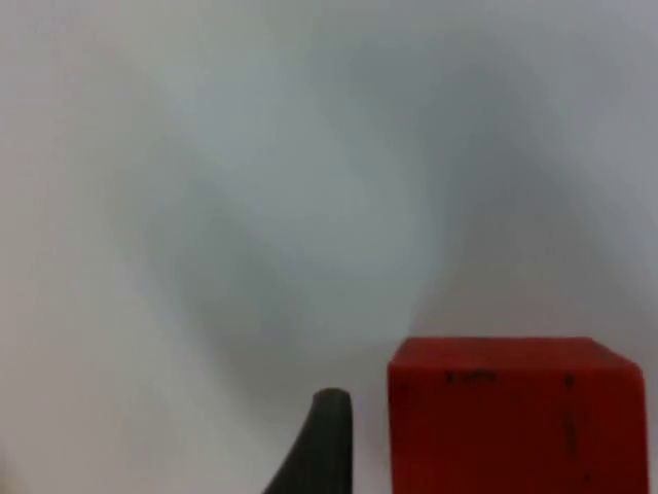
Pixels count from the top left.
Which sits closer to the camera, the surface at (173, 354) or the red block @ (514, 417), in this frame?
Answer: The red block @ (514, 417).
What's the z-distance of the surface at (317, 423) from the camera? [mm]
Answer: 100 mm.
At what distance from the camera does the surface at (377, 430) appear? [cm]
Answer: 18.3 cm.
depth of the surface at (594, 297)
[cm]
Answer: 17.2 cm.
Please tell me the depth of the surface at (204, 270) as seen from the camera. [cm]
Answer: 19.6 cm.
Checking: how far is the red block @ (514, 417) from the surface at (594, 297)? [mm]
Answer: 61 mm.
